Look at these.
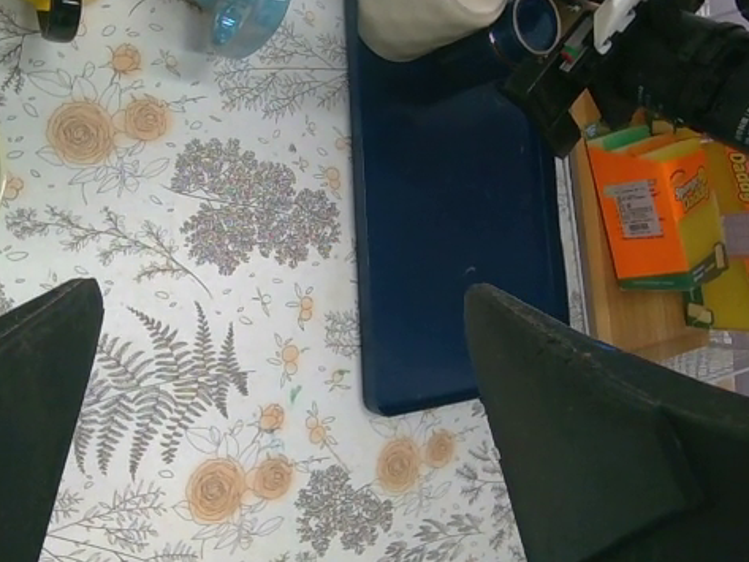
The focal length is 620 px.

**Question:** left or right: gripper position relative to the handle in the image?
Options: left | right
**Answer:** right

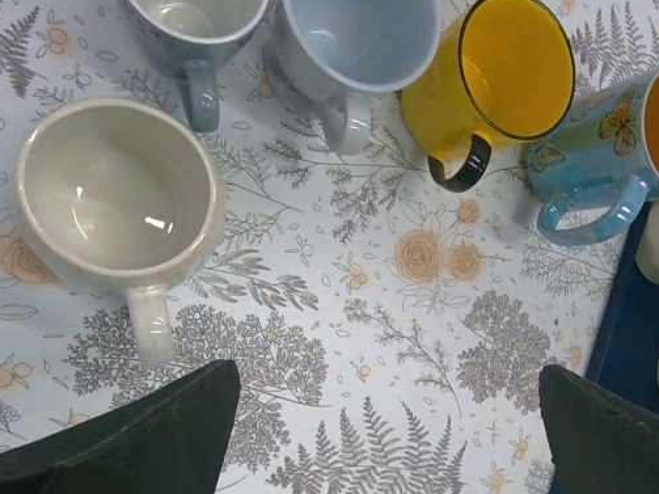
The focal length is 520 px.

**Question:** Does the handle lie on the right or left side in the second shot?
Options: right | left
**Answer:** left

